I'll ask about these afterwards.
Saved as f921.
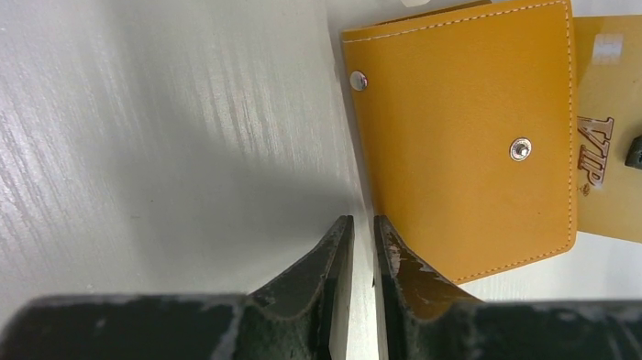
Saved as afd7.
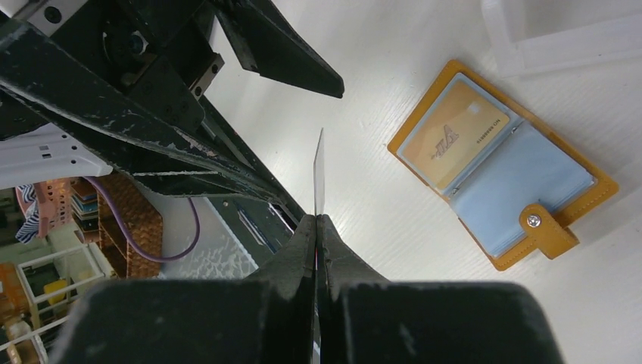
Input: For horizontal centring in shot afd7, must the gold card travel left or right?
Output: left
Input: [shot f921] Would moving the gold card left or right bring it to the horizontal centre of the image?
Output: left
